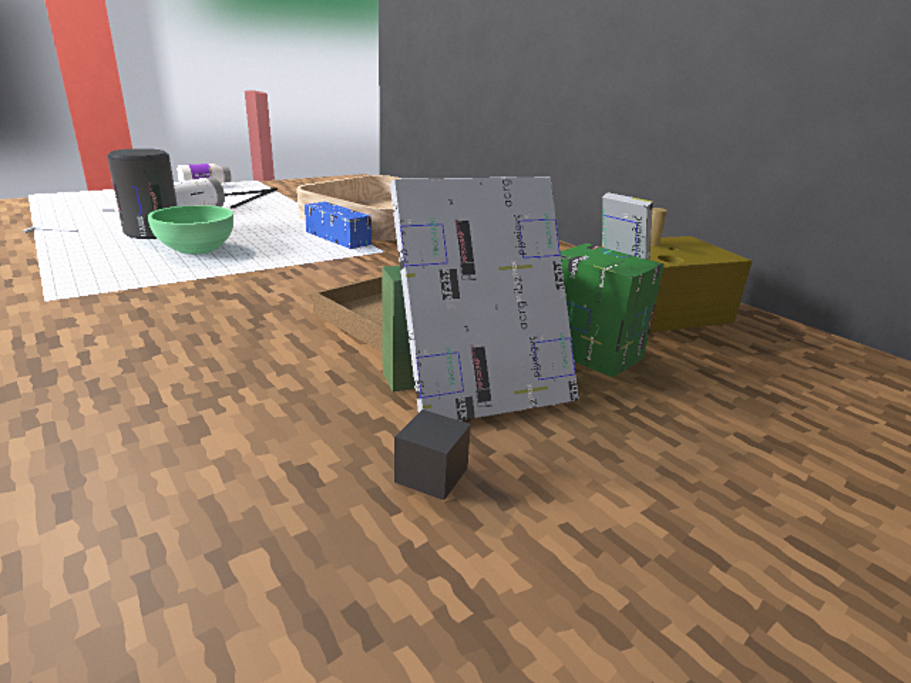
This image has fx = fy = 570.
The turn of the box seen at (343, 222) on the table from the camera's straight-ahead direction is 48°.
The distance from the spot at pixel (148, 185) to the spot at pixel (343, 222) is 10.1 inches.
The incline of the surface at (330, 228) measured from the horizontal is 90°.
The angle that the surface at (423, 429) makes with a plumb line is 90°.
